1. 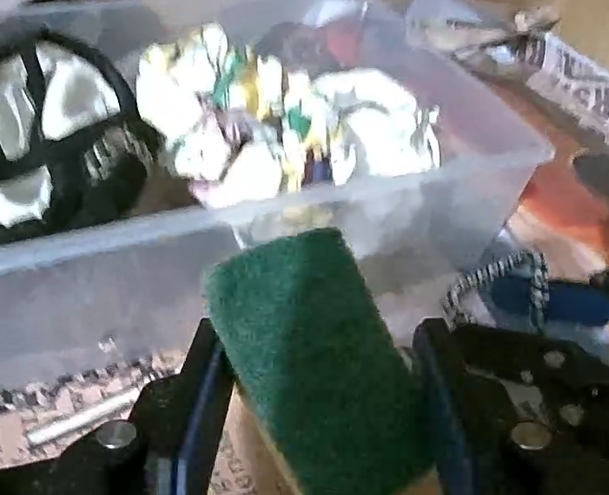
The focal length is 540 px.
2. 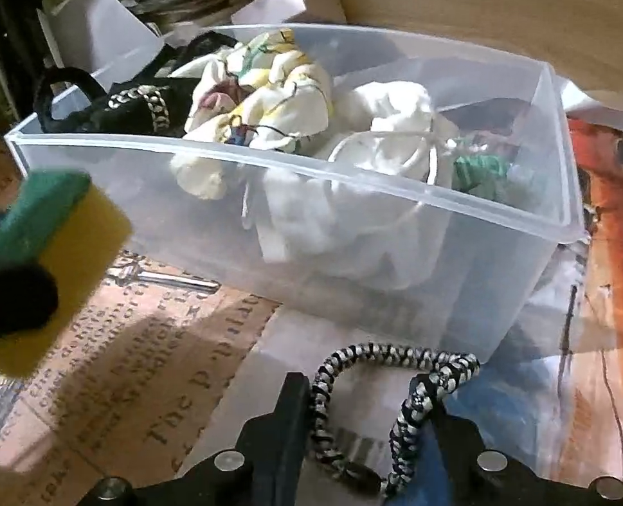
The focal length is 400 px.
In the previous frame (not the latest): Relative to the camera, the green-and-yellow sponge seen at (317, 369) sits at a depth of 10cm.
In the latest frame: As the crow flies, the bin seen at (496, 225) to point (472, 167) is 9cm.
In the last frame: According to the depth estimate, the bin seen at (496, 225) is 8cm from the camera.
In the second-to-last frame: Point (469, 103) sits 25cm from the camera.
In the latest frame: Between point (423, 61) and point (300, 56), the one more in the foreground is point (300, 56).
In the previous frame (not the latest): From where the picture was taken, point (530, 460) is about 7cm away.
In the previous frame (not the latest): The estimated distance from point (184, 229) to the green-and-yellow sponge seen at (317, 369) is 7cm.
